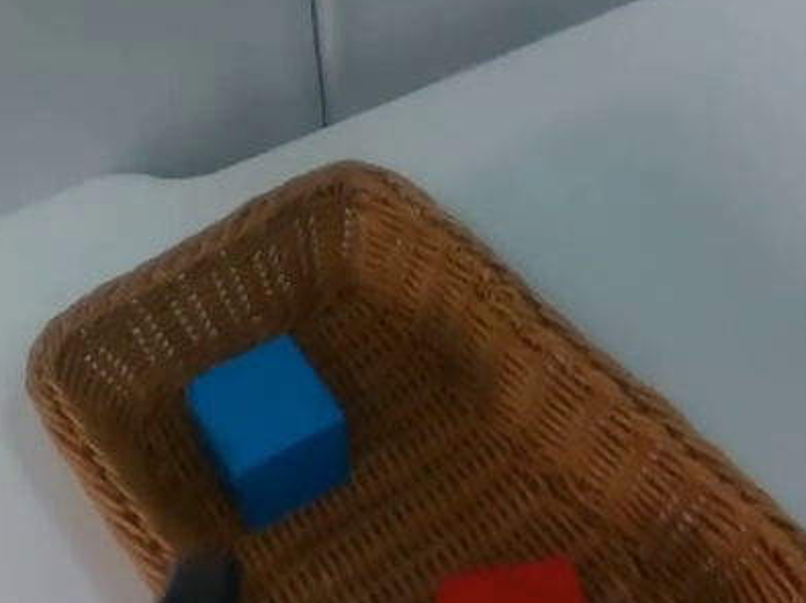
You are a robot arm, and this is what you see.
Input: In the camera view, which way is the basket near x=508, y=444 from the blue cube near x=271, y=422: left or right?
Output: Right
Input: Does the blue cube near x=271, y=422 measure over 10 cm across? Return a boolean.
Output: False
